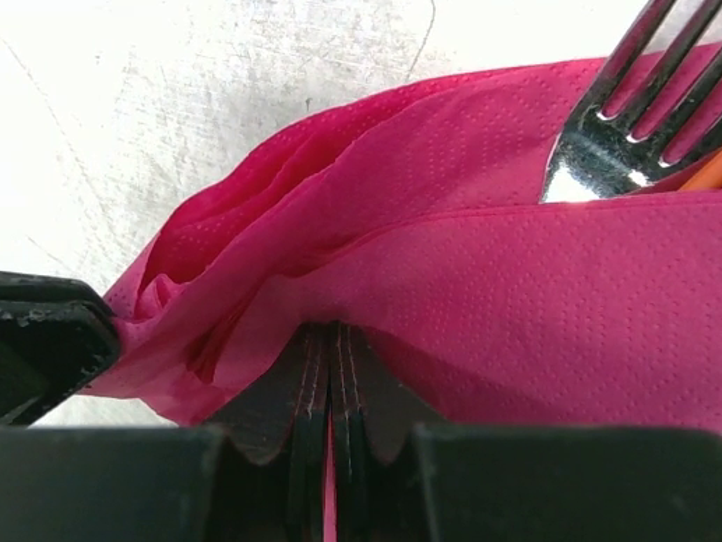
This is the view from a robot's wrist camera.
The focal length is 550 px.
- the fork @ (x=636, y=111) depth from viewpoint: 10.3 cm
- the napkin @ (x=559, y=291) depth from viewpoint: 11.0 cm
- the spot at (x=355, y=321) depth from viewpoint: 13.8 cm
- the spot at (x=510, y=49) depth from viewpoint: 11.8 cm
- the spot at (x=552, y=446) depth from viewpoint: 3.3 cm
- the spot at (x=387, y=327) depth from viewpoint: 13.4 cm
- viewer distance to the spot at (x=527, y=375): 11.7 cm
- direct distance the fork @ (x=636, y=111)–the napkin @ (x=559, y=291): 3.6 cm
